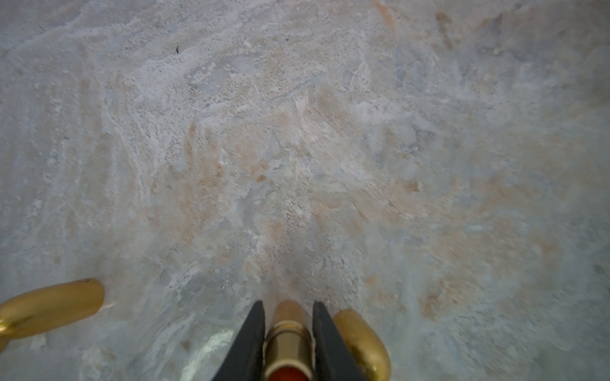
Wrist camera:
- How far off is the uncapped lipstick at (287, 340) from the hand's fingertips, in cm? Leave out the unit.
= 2.1
